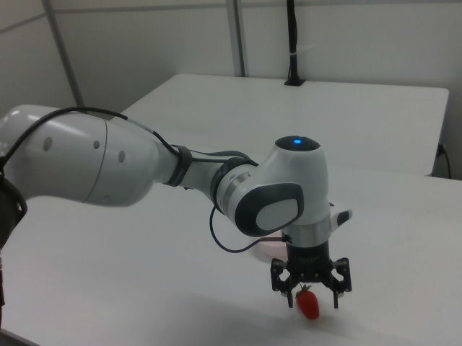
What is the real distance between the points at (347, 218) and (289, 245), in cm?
11.3
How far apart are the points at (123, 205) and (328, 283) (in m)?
0.420
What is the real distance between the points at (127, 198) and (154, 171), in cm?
5.0
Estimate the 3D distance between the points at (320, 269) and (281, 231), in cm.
11.1
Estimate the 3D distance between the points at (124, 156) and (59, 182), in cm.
7.9
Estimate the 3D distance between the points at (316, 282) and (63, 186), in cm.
49.2
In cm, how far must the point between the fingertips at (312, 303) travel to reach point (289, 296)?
5.2
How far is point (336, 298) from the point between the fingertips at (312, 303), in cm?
5.4
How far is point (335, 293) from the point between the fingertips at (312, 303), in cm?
6.1
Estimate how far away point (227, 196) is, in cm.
66.8
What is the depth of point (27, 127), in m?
0.481
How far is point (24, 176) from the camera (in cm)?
48.7
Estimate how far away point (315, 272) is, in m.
0.782
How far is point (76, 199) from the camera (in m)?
0.534
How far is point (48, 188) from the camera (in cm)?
50.7
